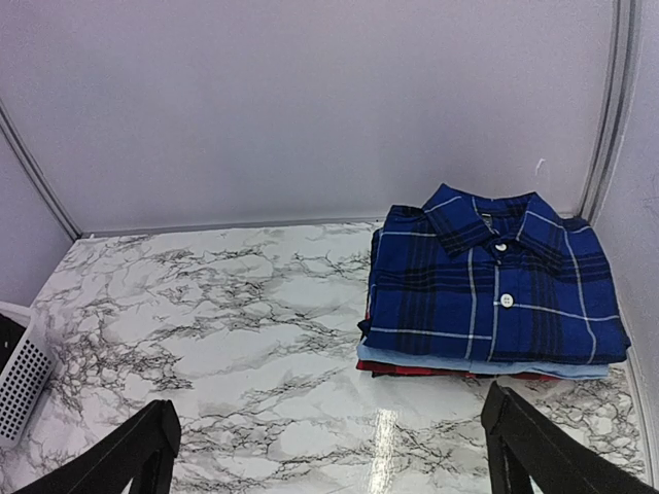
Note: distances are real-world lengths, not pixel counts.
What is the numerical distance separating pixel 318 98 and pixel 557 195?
42.7 centimetres

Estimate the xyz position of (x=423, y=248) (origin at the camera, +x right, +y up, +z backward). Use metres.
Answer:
(0.112, -0.005, -0.376)

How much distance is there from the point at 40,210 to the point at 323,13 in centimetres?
83.9

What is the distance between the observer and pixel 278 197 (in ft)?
2.056

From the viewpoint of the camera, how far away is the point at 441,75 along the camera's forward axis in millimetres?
427

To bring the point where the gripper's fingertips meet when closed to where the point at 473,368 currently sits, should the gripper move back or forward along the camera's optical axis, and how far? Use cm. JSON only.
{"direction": "forward", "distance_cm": 22.0}

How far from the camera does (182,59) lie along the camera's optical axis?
46.9cm

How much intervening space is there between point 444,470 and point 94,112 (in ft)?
2.581

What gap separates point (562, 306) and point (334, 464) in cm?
28.2

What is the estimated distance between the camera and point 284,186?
60.8 cm

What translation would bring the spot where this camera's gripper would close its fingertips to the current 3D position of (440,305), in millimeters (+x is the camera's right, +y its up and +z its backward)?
(109, -5, -220)

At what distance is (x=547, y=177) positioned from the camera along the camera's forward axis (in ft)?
1.612

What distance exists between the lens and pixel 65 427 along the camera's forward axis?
0.394 metres

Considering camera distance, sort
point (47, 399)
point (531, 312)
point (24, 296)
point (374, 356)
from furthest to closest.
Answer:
point (24, 296) → point (47, 399) → point (374, 356) → point (531, 312)

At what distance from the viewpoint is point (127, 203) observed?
28.04 inches

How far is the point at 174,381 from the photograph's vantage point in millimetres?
436

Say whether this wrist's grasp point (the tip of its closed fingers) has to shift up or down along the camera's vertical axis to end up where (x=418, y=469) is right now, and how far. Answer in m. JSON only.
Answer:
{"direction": "down", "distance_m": 0.177}

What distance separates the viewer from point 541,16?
33.3 centimetres

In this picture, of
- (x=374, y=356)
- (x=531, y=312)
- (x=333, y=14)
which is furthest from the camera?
(x=333, y=14)

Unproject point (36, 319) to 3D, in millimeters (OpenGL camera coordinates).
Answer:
(-459, -121, -436)

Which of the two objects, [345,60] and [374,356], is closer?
[374,356]

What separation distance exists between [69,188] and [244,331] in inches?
24.64

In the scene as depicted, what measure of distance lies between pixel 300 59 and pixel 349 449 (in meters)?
0.493

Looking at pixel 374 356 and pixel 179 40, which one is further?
pixel 179 40

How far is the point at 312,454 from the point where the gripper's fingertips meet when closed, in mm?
299

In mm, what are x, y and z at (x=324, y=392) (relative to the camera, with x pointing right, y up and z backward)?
(4, -173, -390)

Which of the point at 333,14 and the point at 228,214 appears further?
the point at 228,214
